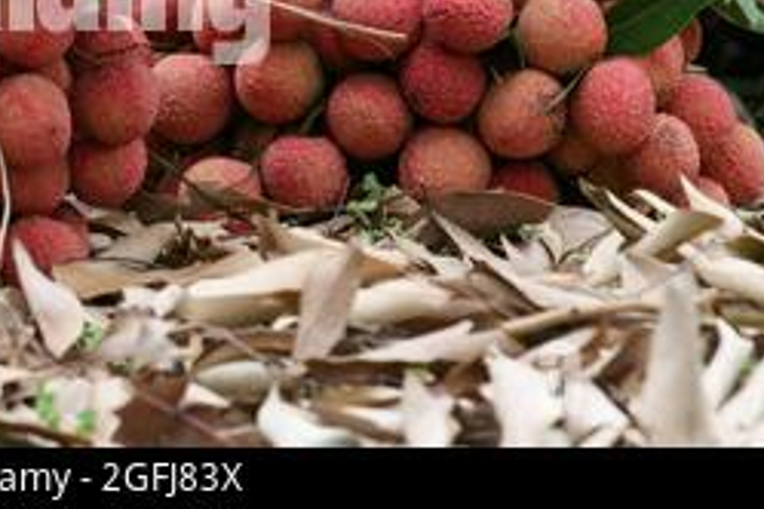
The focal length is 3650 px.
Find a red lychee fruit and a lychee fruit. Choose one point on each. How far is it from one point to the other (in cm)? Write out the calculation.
Red lychee fruit: pixel (615, 105), depth ≈ 128.4 cm
Lychee fruit: pixel (523, 114), depth ≈ 128.7 cm
Difference in the image plane ≈ 3.2 cm
Depth difference = 128.7 - 128.4 = 0.3 cm
Total distance = √(difference in the image plane² + depth difference²) = √(3.2² + 0.3²) = 3.2 cm
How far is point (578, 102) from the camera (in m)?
1.292
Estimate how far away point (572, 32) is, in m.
1.282
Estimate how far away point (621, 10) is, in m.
1.305
